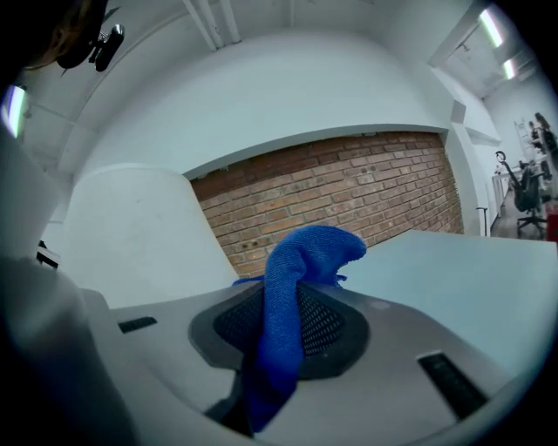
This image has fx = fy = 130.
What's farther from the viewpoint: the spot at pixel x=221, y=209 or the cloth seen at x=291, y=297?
spot at pixel x=221, y=209

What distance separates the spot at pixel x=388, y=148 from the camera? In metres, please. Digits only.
0.693

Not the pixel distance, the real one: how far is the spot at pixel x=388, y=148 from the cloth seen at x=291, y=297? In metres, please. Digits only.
1.091

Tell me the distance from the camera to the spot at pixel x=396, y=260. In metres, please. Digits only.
0.449

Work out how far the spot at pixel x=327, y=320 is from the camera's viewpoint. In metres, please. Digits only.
0.065

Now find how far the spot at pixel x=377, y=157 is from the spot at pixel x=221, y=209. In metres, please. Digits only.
1.026

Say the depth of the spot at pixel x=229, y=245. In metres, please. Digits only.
0.721

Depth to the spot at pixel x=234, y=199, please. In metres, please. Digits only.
0.726

